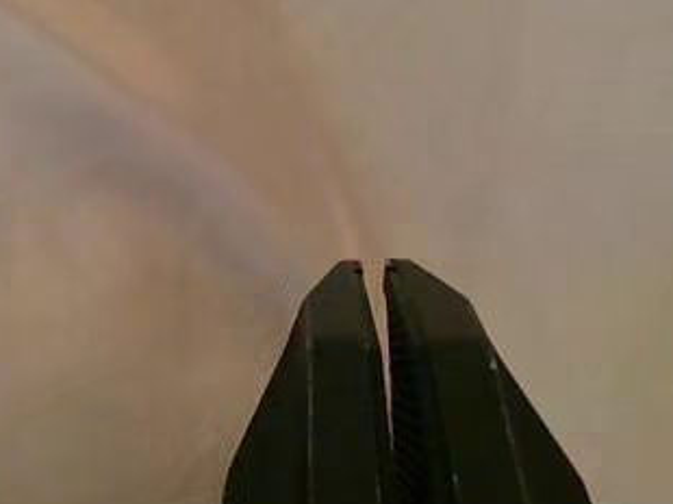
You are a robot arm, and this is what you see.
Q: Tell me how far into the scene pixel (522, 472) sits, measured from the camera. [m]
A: 0.076
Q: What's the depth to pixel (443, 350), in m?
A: 0.086
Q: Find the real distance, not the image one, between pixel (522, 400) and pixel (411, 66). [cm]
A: 21.6
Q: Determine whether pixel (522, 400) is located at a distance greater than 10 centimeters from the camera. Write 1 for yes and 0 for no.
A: 0
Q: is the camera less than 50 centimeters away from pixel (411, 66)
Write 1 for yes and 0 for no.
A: 1
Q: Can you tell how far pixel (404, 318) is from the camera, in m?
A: 0.091
